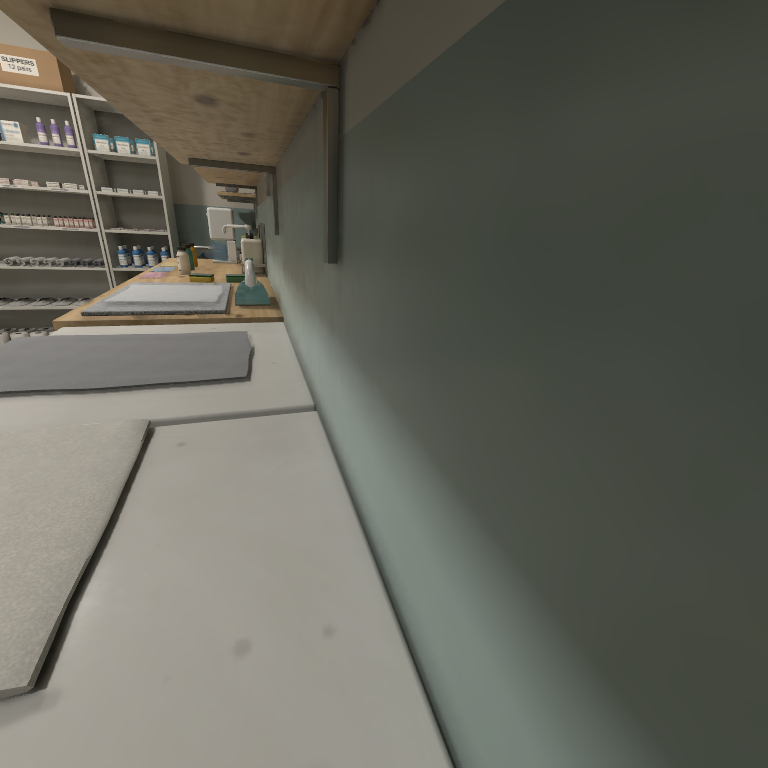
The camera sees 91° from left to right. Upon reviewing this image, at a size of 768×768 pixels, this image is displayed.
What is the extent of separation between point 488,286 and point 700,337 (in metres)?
0.085

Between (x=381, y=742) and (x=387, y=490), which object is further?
(x=387, y=490)

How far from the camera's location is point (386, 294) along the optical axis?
0.278m

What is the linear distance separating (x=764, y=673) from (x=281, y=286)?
49.15 inches

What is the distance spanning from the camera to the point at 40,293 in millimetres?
3126

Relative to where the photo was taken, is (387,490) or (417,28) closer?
(417,28)

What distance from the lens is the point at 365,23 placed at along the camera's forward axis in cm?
27.7

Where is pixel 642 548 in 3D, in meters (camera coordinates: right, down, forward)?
(0.071, 0.045, 0.102)

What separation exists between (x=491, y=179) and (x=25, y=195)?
4127 mm

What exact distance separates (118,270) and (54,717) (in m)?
3.490

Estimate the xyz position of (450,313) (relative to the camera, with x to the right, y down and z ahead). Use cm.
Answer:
(3.4, -3.6, 19.1)

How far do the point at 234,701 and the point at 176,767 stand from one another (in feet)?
0.128

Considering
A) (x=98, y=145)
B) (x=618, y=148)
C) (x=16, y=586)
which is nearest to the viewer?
(x=618, y=148)

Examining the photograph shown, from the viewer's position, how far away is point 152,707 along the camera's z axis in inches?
9.42

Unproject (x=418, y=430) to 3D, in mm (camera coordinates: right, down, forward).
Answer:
(22, 30, 241)

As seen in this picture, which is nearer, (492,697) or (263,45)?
(492,697)

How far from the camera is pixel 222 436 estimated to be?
0.539m

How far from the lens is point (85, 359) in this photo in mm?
761

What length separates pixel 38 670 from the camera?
9.76 inches

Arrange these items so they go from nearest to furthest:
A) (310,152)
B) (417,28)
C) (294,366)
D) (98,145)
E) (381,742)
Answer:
(417,28), (381,742), (310,152), (294,366), (98,145)

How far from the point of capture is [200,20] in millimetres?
284

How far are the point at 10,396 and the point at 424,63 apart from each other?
0.783 metres

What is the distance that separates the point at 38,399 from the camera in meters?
0.610
